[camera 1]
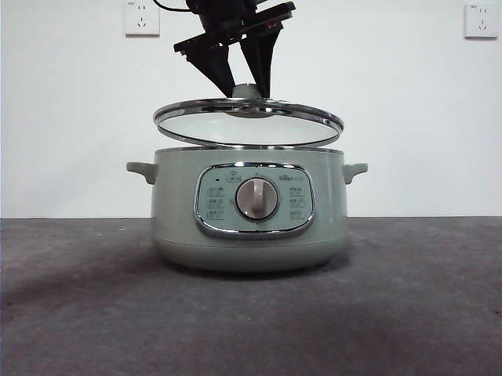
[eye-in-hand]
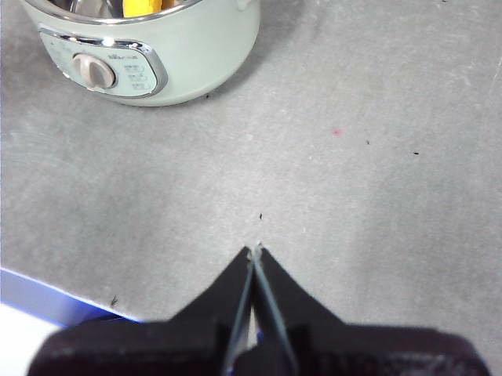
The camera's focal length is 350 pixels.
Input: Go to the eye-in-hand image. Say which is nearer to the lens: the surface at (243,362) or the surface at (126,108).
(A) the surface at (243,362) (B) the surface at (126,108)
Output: (A) the surface at (243,362)
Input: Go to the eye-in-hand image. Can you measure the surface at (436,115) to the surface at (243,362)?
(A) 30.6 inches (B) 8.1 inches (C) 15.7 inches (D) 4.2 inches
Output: (C) 15.7 inches
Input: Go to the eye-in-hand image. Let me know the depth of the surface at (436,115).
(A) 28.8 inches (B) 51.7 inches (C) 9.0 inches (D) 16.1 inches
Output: (D) 16.1 inches
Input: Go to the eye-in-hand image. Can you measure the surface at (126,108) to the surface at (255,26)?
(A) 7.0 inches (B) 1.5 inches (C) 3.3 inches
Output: (A) 7.0 inches
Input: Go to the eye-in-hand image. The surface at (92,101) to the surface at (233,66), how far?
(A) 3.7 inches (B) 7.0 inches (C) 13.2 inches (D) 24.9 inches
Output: (B) 7.0 inches
